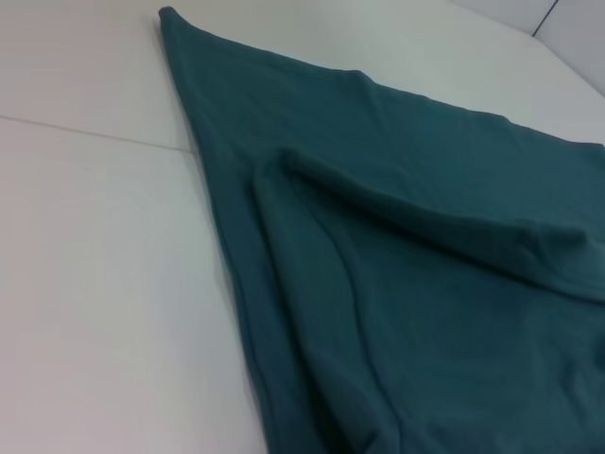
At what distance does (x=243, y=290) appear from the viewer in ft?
0.849

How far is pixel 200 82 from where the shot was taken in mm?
391

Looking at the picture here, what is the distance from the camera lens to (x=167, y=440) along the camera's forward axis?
0.648 feet

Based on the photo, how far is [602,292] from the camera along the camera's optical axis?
40.1cm

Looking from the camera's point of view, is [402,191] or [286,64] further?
[286,64]

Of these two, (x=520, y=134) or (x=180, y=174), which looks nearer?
(x=180, y=174)

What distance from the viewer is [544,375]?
31.5 cm

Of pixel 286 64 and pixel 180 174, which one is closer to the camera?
pixel 180 174

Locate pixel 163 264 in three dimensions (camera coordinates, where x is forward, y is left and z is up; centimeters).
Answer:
(25.6, 5.9, -1.5)

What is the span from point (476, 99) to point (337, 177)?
36.1 centimetres

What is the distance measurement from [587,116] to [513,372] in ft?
2.063

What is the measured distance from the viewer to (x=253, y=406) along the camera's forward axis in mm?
221

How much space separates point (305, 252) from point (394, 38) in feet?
1.522

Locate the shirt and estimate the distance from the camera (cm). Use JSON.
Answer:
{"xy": [425, 285], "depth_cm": 32.9}

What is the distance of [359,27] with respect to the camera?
0.654 metres

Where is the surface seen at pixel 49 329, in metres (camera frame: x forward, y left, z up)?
(0.209, 0.089, -0.035)

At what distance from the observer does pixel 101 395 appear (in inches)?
7.84
